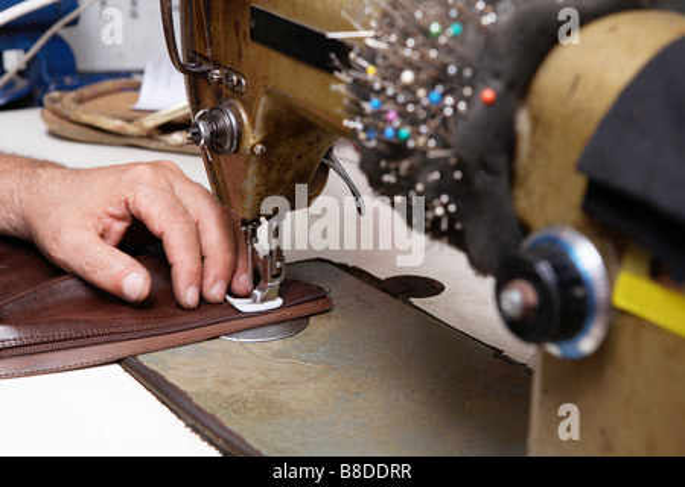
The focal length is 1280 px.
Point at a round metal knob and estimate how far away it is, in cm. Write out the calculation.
Location: (556, 292)
Endpoints: (536, 233), (577, 356)
Span in the image = sqrt((577 - 536)**2 + (356 - 233)**2) = 130 px
Actual span ~ 5.2 cm
Depth = focal length * actual span / span in the image = 1280 * 5.2 / 130 = 51.2 cm
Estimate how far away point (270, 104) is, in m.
0.682
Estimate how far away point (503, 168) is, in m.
0.540
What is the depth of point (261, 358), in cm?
71.4
